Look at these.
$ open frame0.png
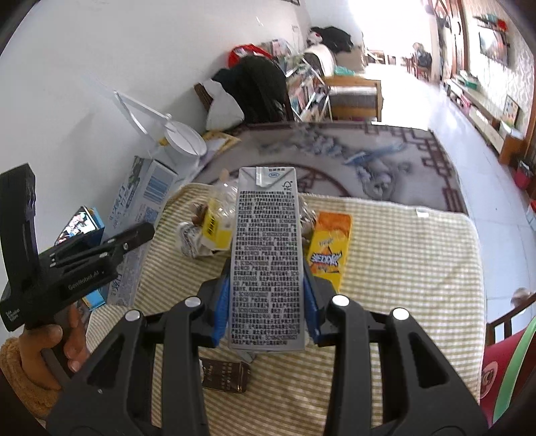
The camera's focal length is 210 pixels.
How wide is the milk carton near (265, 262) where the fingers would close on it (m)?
Somewhere near 0.037 m.
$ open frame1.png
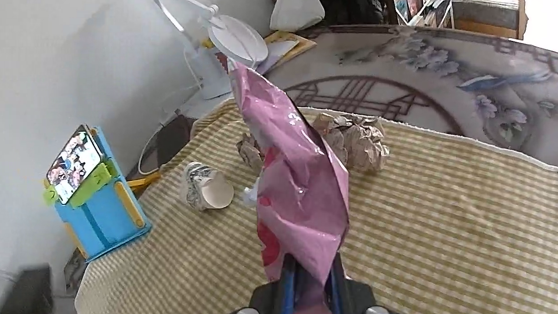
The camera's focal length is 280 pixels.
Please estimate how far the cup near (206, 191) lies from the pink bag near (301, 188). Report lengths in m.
I get 0.262 m.
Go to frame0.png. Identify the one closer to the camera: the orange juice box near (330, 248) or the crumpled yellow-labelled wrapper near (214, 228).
The orange juice box is nearer.
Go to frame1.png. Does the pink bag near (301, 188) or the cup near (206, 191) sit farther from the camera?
The more distant is the cup.
